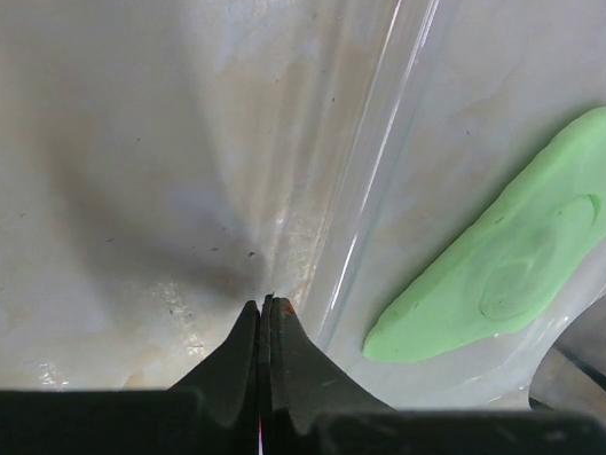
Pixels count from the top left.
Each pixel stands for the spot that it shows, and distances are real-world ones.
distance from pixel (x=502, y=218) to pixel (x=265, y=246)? It's about 94 mm.
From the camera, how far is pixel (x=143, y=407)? 32 mm or so.
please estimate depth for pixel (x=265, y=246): Looks like 144 mm.
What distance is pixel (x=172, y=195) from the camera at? Roughly 118 mm.
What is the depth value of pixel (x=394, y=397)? 253 mm, roughly.
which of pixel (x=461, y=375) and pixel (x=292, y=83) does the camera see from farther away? Pixel (x=461, y=375) is deeper.
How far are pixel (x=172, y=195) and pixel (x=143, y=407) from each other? It's about 91 mm.
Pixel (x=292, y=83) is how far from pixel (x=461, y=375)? Around 220 mm, point to point.
